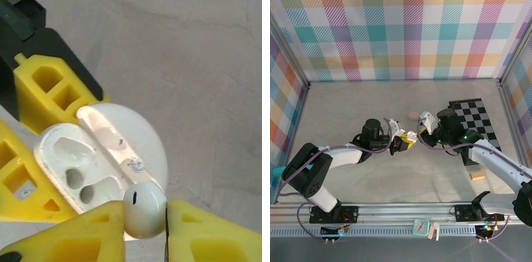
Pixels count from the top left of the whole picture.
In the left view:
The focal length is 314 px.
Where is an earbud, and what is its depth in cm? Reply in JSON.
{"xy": [144, 209], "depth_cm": 8.6}
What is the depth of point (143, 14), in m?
0.351
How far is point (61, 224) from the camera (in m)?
0.075
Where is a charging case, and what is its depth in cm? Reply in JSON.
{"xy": [88, 163], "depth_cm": 11.9}
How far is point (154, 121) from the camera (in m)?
0.296
